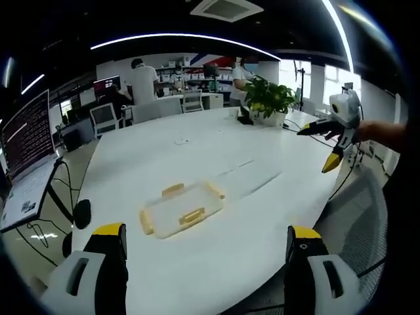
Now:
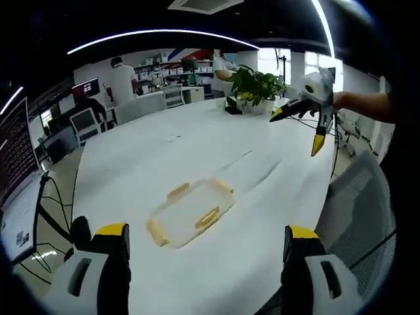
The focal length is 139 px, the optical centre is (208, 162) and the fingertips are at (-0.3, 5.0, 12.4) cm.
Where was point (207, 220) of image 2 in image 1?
[191, 218]
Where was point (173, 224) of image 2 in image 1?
[162, 217]
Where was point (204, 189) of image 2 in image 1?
[197, 192]
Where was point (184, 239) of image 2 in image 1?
[167, 231]
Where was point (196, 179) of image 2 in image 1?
[192, 182]
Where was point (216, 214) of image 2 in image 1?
[202, 215]
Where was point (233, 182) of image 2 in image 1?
[227, 188]
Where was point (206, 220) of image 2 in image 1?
[190, 218]
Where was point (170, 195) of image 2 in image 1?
[164, 191]
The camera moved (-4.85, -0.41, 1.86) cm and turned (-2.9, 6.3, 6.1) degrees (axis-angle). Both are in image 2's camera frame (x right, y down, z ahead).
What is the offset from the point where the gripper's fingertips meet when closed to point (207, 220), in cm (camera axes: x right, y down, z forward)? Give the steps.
Match in image 1: (191, 218)
Lens distortion: small
With the camera's turn undone = (191, 218) rotated by (2.9, -6.3, -6.1) degrees = (181, 213)
Shift in x = 181 - 207 = -26 px
Pixels from centre = 181 - 208 = -27 px
Depth = (focal length × move right - pixels from centre × move ahead) / shift = (139 × (-4.85) - (-27) × 1.86) / (-26) = (-674.15 - (-50.22)) / (-26) = -623.93 / (-26) = 24.0 cm
Right of the camera ≈ -0.1 cm
Down from the camera ≈ 10.7 cm
From the fingertips = (right, down, depth) - fingertips = (-0.1, 10.7, 24.0) - (-0.3, 5.0, 12.4) = (0.2, 5.7, 11.6) cm
Is that point where the fingertips would close? no
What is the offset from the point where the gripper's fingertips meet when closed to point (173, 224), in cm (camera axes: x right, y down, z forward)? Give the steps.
Match in image 1: (162, 217)
Lens distortion: small
With the camera's turn undone = (162, 217) rotated by (2.9, -6.3, -6.1) degrees = (151, 217)
Shift in x = 151 - 173 = -22 px
Pixels from centre = 151 - 208 = -57 px
Depth = (focal length × move right - pixels from centre × move ahead) / shift = (139 × (-4.85) - (-57) × 1.86) / (-22) = (-674.15 - (-106.02)) / (-22) = -568.13 / (-22) = 25.8 cm
Right of the camera ≈ -7.1 cm
Down from the camera ≈ 12.6 cm
From the fingertips = (right, down, depth) - fingertips = (-7.1, 12.6, 25.8) - (-0.3, 5.0, 12.4) = (-6.8, 7.6, 13.4) cm
Is that point where the fingertips would close? no
